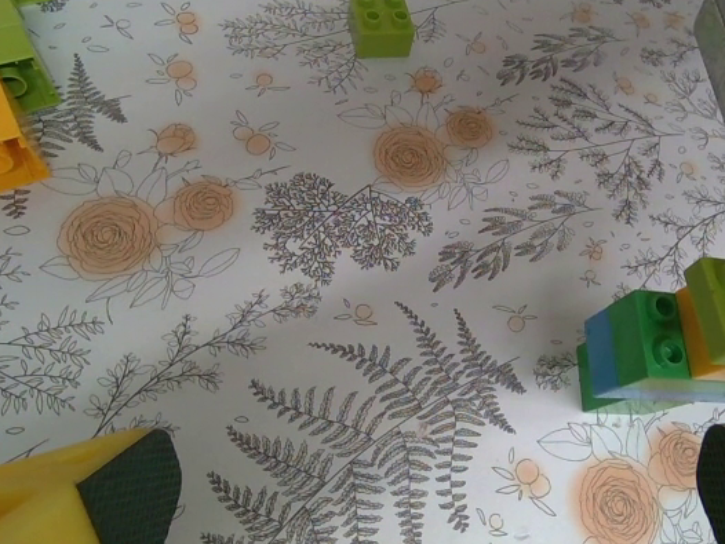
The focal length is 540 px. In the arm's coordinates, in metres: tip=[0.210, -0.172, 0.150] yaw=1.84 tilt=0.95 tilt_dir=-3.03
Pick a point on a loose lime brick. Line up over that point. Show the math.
Loose lime brick: at (382, 24)
Spot straight below the gripper: (359, 499)
Offset right in the image ~ -0.003 m
Offset up in the image ~ 0.240 m
Image right, in the arm's axes = (cos(yaw), sin(yaw)) = (cos(1.84), sin(1.84)) = (-0.266, 0.964)
Image up, in the arm's axes = (-sin(yaw), cos(yaw)) = (-0.964, -0.266)
Move = offset right * image right + offset up * image up = -0.003 * (-0.266, 0.964) + 0.240 * (-0.964, -0.266) = (-0.231, -0.067) m
Goal = tip + move = (0.210, -0.172) + (-0.231, -0.067) = (-0.021, -0.239) m
Distance to move = sqrt((-0.231)**2 + (-0.067)**2) = 0.241 m
Lined up already (within 0.02 m)? 0.241 >= 0.02, so no
